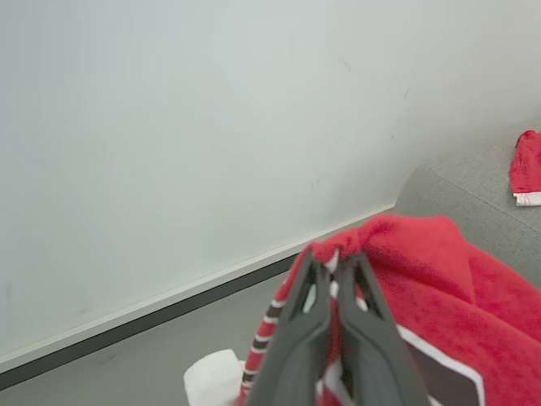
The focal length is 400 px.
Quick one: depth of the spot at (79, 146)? I'd estimate 24.2in.
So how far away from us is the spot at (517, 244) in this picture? 19.0in from the camera.
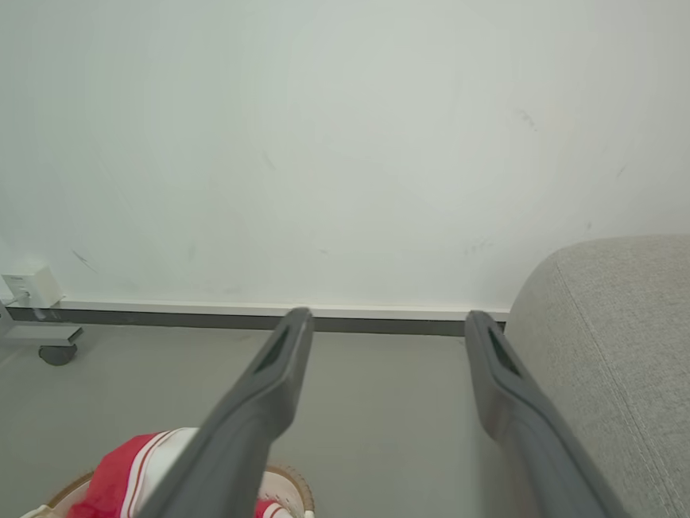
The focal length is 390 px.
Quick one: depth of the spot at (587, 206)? I'd estimate 23.9in.
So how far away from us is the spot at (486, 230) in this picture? 26.3in from the camera.
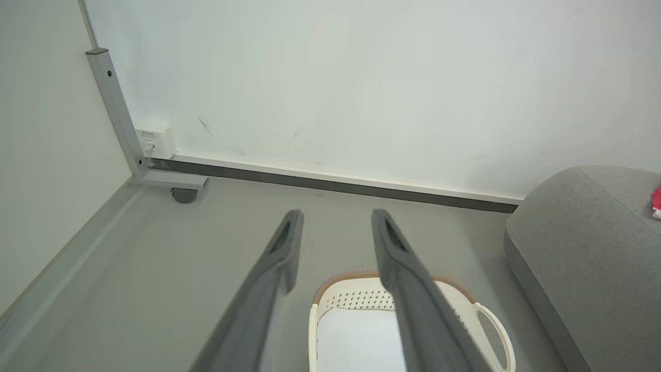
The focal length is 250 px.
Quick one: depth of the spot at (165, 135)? I'd estimate 28.1in.
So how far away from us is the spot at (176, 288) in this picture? 21.0in from the camera.
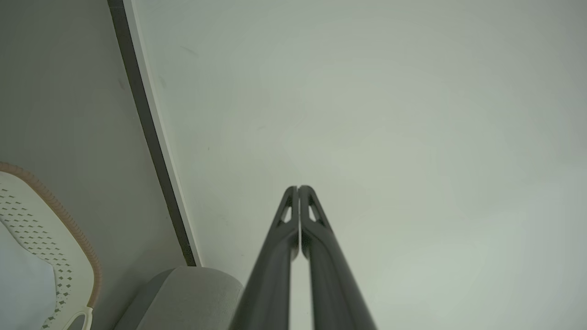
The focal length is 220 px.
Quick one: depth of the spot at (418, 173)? I'd estimate 28.6in.
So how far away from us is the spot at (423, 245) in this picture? 34.1in from the camera.
